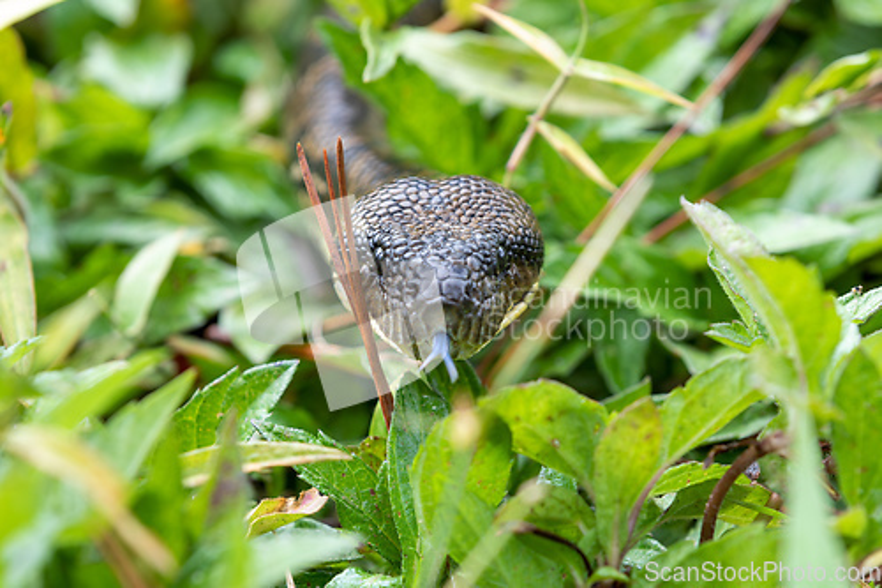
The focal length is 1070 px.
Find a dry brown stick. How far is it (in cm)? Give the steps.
Pixel: (346, 281)
Edge pixels: (300, 147), (388, 426)
Size in the image = √((388 − 300)² + (426 − 147)²) = 293 px
True size ≈ 6.6 cm
Distance = focal length × true size / size in the image = 1070 × 6.6 / 293 = 24.1 cm
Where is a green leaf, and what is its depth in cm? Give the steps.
Pixel: (505, 73)
Edge pixels: (401, 43), (637, 110)
Size in the image = √((637 − 401)² + (110 − 43)²) = 245 px
True size ≈ 8.1 cm
Distance = focal length × true size / size in the image = 1070 × 8.1 / 245 = 35.4 cm
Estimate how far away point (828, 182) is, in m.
0.355
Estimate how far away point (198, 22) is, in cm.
47.5
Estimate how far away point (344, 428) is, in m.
0.318
